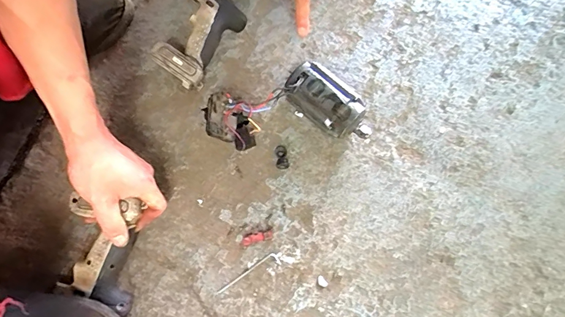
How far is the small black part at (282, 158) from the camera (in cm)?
54.5
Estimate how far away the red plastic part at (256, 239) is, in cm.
50.8
